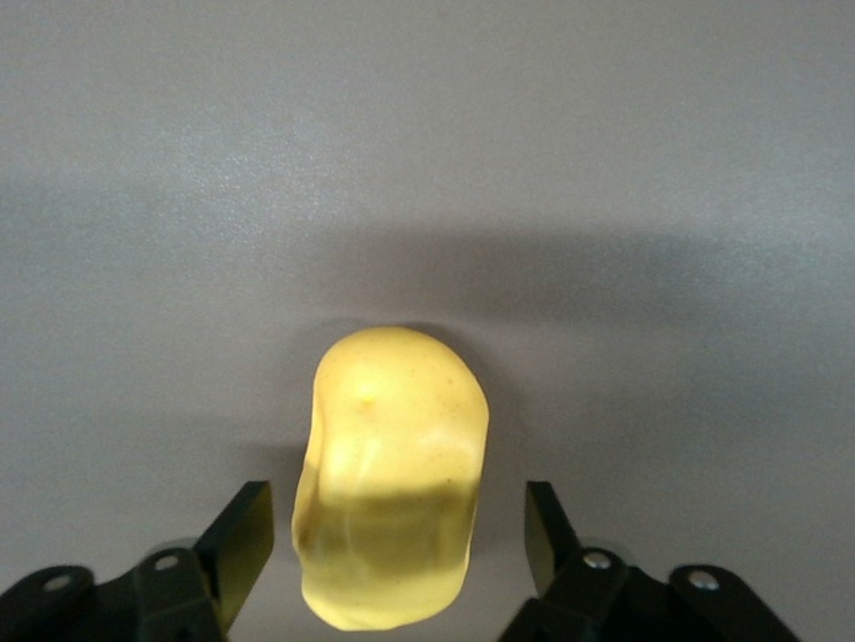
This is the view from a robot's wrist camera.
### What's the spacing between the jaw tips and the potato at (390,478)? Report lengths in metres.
0.033

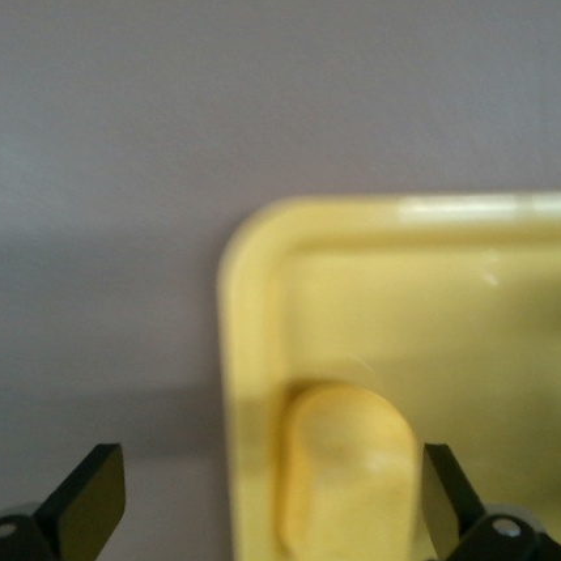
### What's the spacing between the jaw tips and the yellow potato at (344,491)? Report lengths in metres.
0.065

